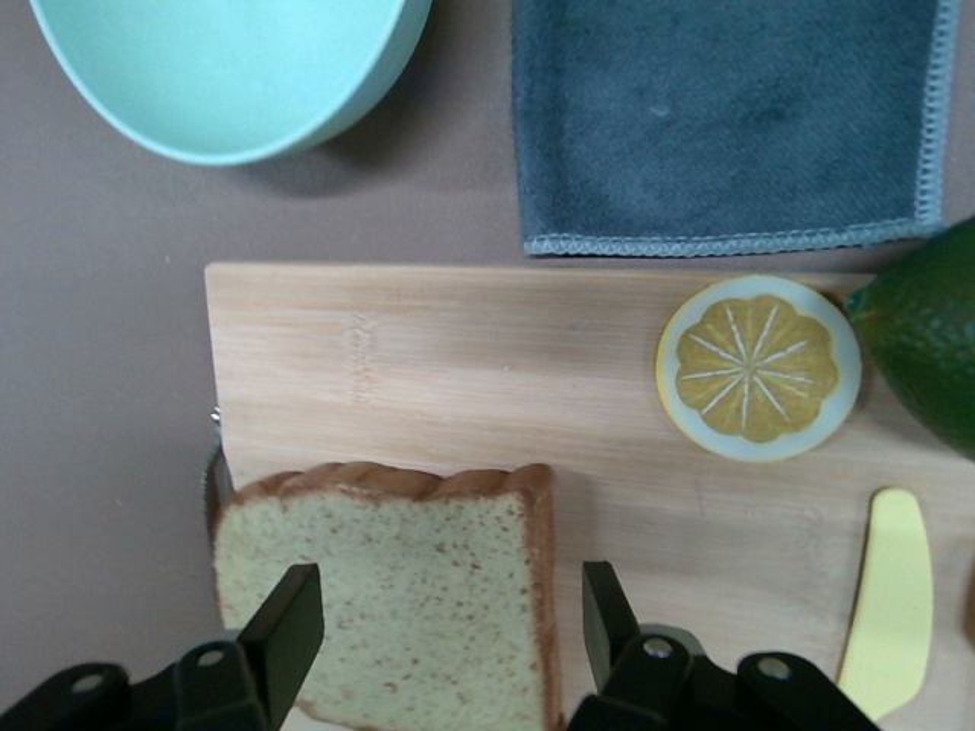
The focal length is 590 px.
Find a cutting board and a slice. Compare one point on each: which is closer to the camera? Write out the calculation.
Cutting board: pixel (434, 369), depth ≈ 21.5 cm
Slice: pixel (759, 369), depth ≈ 17.9 cm
Compare the depths: 17.9 < 21.5
Closer to the camera: slice
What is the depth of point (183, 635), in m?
0.298
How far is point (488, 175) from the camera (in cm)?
20.5
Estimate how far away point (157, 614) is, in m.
0.300
